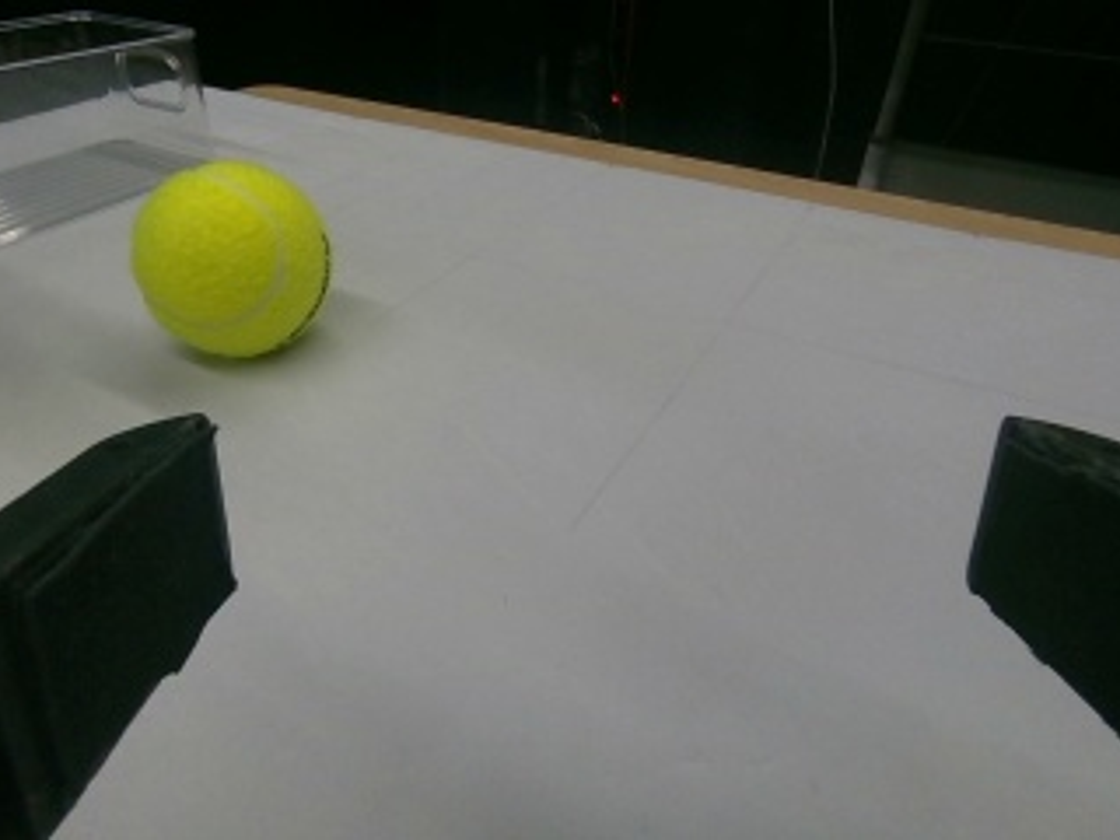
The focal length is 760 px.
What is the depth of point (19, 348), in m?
0.274
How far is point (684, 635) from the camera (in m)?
0.177
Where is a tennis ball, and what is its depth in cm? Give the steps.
Location: (229, 225)
Opposite edges: (134, 259), (330, 259)
Apparent size = 330 - 134 = 196 px
True size ≈ 6.0 cm
Depth = focal length · true size / apparent size = 760 · 6.0 / 196 = 23.3 cm
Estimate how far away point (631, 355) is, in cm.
27.5
